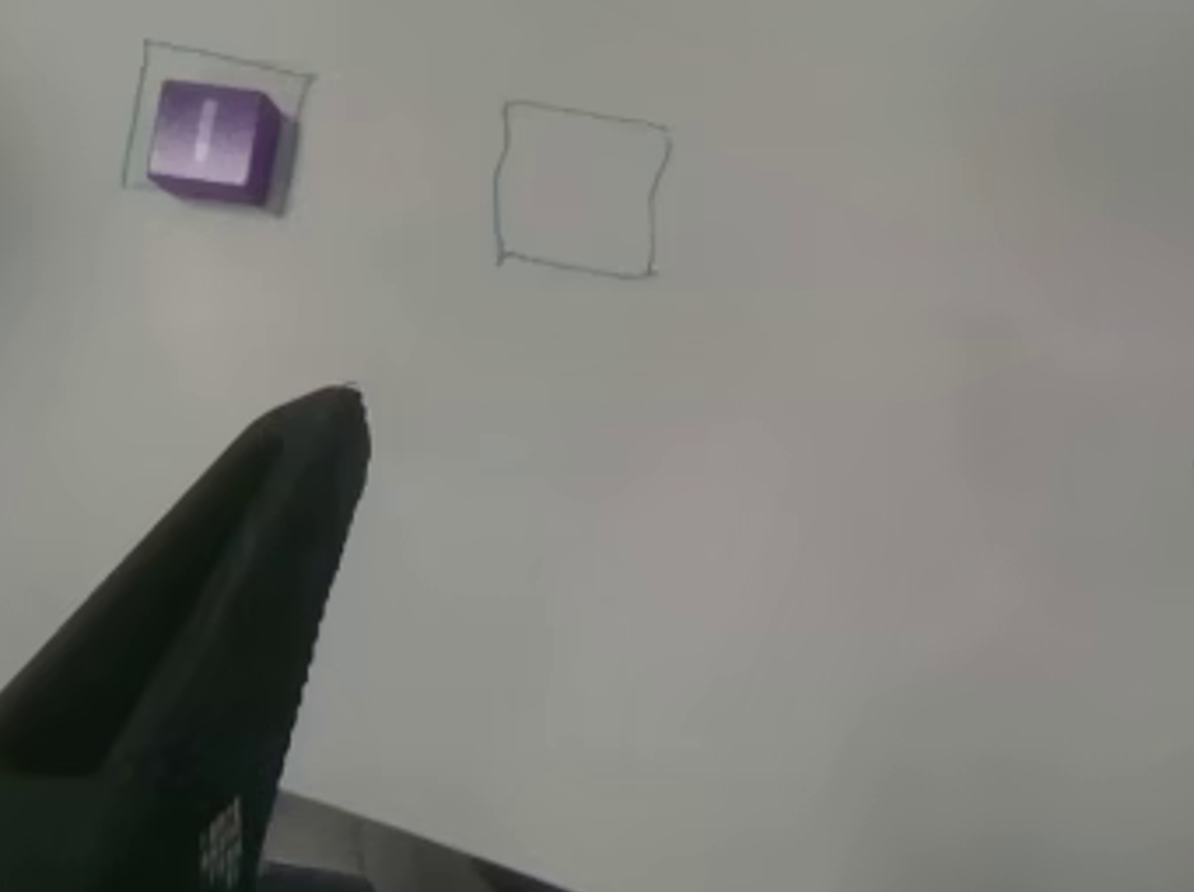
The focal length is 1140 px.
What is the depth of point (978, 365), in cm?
33.7
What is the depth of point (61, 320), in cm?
33.3
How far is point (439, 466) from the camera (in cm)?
33.3
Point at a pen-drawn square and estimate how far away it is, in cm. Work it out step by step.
Position in the image: (582, 159)
Edges: (568, 267), (590, 114)
Size in pixels = sqrt((590 - 568)^2 + (267 - 114)^2) = 155 px
Actual size: about 4.7 cm
Depth = focal length * actual size / size in pixels = 1140 * 4.7 / 155 = 34.6 cm
